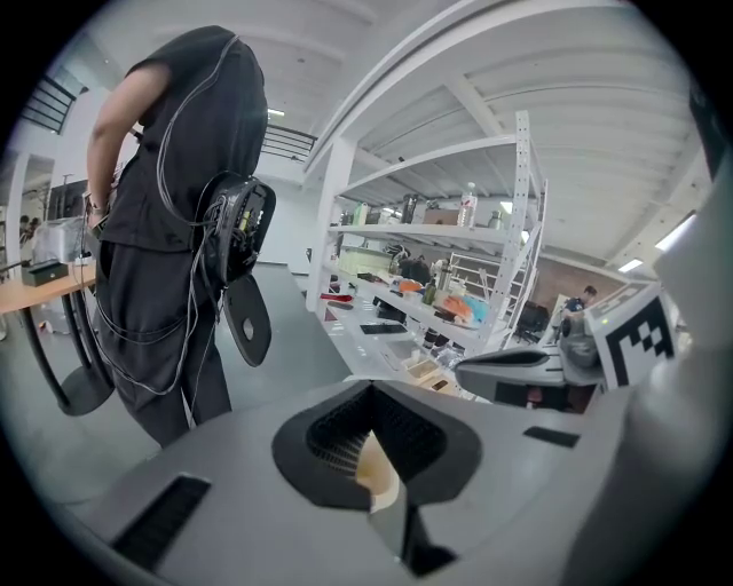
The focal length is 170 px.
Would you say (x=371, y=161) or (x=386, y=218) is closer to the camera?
(x=386, y=218)

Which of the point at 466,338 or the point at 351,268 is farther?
the point at 351,268

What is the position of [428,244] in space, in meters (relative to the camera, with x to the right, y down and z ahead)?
(0.526, -0.443, 1.453)

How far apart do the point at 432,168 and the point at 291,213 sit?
4895mm

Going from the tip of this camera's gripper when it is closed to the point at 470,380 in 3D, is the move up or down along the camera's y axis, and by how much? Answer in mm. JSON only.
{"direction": "down", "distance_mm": 30}

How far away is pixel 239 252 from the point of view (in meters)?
0.386

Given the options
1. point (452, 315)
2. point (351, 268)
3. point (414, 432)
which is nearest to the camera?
point (414, 432)

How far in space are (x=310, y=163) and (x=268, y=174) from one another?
113.8cm

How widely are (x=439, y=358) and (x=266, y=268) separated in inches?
189.98

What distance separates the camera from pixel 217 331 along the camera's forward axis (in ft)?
4.489

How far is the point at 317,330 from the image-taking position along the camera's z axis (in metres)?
1.928

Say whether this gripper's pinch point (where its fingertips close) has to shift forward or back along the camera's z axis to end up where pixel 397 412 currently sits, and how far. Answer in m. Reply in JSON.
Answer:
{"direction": "back", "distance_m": 0.033}

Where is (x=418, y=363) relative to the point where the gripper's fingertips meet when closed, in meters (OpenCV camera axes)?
(0.266, 0.334, 0.798)

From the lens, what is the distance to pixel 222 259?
295 mm

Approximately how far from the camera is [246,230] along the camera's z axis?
1.199 feet

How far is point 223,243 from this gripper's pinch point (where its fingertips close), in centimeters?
38.3

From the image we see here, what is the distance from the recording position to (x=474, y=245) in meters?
0.940

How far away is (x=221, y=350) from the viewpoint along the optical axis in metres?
1.160

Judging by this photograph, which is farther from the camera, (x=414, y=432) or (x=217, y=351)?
(x=217, y=351)

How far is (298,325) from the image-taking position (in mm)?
1917

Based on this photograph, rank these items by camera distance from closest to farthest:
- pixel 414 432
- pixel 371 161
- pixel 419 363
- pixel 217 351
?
pixel 414 432
pixel 217 351
pixel 419 363
pixel 371 161

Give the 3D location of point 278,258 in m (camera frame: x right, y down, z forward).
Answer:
(-2.745, -1.099, 4.824)

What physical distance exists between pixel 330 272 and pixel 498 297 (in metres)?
2.008

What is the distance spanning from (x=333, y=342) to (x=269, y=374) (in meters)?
0.738

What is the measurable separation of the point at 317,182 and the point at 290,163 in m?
0.852

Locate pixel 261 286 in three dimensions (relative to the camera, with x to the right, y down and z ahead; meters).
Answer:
(-2.002, -0.140, 2.903)

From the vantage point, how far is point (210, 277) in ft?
1.031
